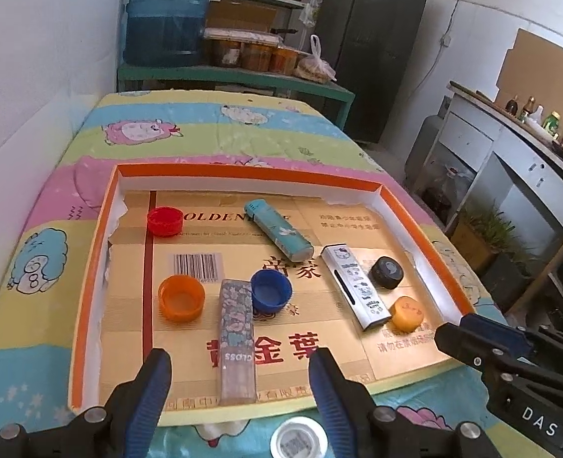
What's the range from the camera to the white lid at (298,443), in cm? It's 13.6 centimeters away.
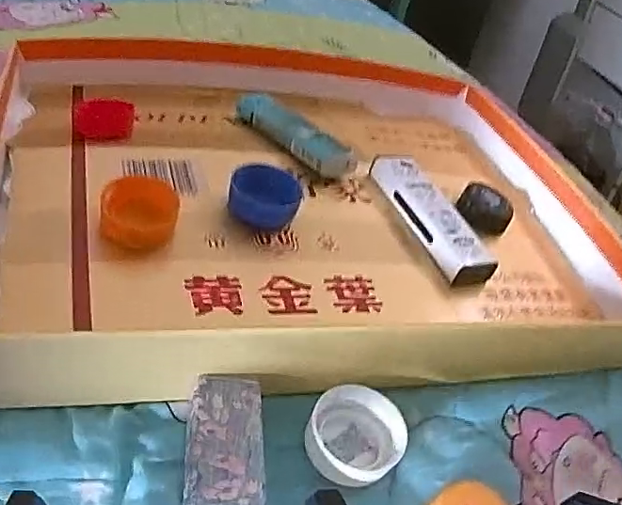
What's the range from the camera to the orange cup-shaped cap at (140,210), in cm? It's 21.4 centimeters away.
